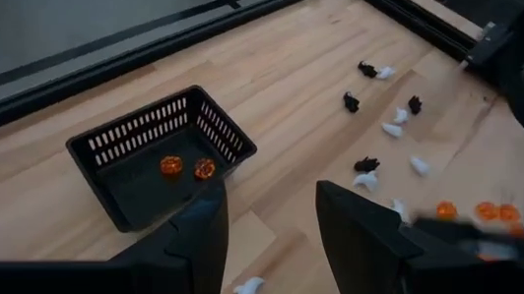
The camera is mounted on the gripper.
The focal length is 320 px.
Question: Camera's view: is rightward or leftward the way to push the white ghost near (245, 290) so it ends up touching the orange rounded decoration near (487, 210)?
Answer: Rightward.

Question: Turn the image upside down: which of the white ghost or the orange rounded decoration would now appear lower?
Answer: The orange rounded decoration.

Question: A person faces the camera. To push the white ghost toward the orange rounded decoration, which way should they slide it, their right or left?
Answer: Left.

Question: Sorting by position in the frame with the highest in the image listed first, which of the white ghost or the orange rounded decoration comes first?
Answer: The orange rounded decoration.

